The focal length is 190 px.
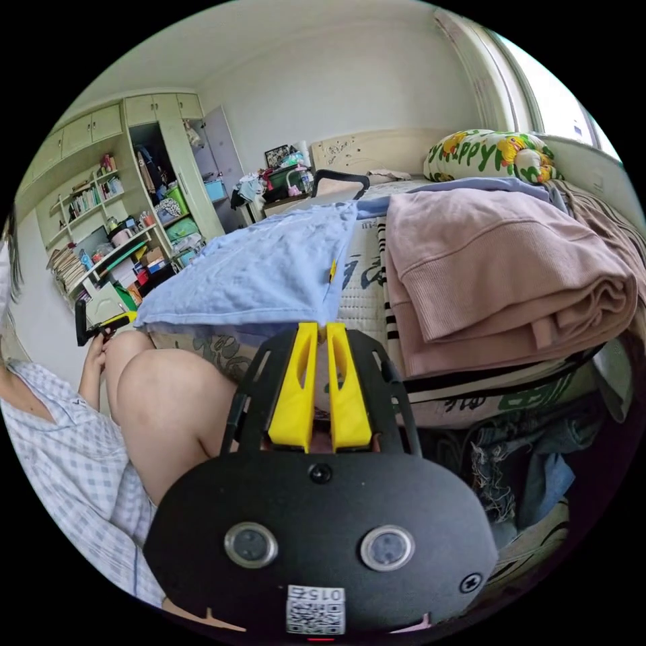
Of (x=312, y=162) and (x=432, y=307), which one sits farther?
(x=312, y=162)

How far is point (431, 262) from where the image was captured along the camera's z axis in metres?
0.176

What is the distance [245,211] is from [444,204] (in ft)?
8.826

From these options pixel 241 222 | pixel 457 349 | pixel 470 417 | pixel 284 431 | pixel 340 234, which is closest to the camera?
pixel 284 431

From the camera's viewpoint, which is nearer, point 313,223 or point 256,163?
point 313,223

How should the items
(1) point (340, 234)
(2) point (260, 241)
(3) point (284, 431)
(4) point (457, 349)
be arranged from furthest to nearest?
(2) point (260, 241) > (1) point (340, 234) > (4) point (457, 349) > (3) point (284, 431)

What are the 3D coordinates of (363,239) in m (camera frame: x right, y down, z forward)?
(0.087, -0.189, 0.376)

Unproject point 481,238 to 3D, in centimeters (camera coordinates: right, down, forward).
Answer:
(15.8, -8.8, 13.7)

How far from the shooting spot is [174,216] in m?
1.771

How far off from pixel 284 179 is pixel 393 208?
2.304 meters

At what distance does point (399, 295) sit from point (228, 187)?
3.569 m

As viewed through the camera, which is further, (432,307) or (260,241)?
(260,241)

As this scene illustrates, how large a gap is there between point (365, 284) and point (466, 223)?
148 mm

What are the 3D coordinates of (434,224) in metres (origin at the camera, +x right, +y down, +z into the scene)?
(0.131, -0.121, 0.182)

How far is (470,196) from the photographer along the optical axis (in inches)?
6.51

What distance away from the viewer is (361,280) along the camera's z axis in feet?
0.839

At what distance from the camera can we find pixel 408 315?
192 mm

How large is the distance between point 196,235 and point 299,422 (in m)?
1.990

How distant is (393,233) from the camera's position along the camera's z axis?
0.788 feet

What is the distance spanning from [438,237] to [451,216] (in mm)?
31

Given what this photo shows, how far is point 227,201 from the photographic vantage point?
8.371 feet

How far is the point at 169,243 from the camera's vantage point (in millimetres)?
1782

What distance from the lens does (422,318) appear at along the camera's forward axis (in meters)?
0.170
